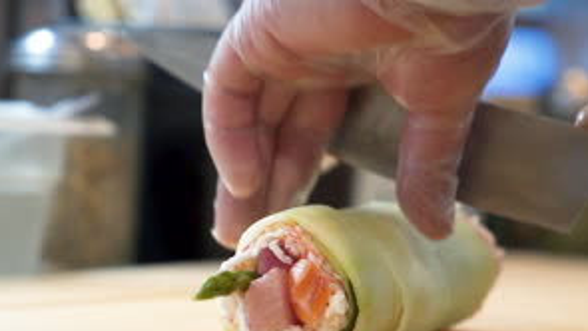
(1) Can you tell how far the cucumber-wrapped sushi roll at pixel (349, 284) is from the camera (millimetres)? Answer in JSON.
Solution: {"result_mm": 526}
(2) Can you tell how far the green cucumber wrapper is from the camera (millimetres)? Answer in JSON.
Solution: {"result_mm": 544}
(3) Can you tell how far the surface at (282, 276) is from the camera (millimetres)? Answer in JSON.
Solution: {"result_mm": 525}
